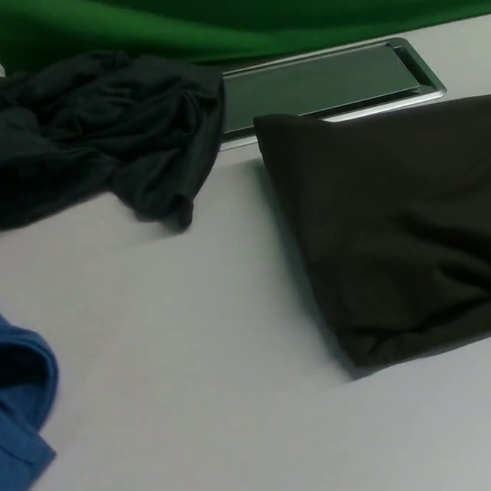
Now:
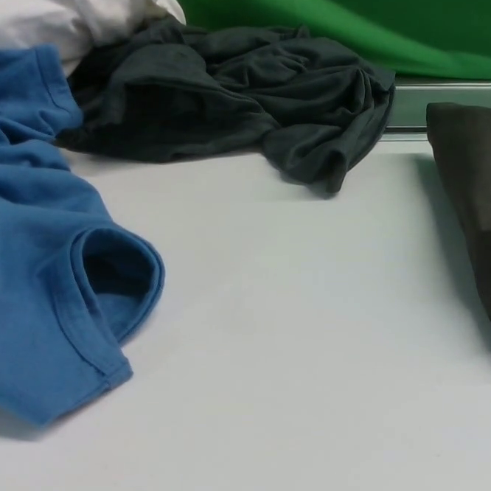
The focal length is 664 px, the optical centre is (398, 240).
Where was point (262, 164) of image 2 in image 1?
[116, 204]
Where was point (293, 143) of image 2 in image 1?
[138, 180]
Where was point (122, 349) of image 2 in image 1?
[41, 433]
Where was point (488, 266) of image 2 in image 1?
[320, 291]
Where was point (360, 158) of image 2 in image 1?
[204, 180]
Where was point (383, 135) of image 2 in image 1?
[222, 144]
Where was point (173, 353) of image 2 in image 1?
[83, 424]
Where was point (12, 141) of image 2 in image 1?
out of view
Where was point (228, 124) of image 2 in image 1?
[73, 175]
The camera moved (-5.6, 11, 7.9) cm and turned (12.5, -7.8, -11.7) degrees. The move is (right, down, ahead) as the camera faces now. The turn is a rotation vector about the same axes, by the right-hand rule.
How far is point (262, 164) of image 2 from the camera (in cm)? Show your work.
In image 1: (116, 204)
Lens distortion: small
Without the rotation = (116, 204) rotated by (-12.5, 7.8, 11.7) degrees = (214, 302)
Disparity in y = 302 - 164 = 138 px
Pixels from centre = 302 - 240 = 62 px
Depth = (focal length · move down - pixels from centre · move ahead) / disparity = (664 · 11 - 62 · 7.9) / 138 = (7304 - 489.8) / 138 = 6814.2 / 138 = 49.4 cm
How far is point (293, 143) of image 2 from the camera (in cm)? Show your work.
In image 1: (138, 180)
Lens distortion: small
Without the rotation = (138, 180) rotated by (-12.5, 7.8, 11.7) degrees = (240, 284)
Disparity in y = 284 - 143 = 141 px
Pixels from centre = 284 - 240 = 44 px
Depth = (focal length · move down - pixels from centre · move ahead) / disparity = (664 · 11 - 44 · 7.9) / 141 = (7304 - 347.6) / 141 = 6956.4 / 141 = 49.3 cm
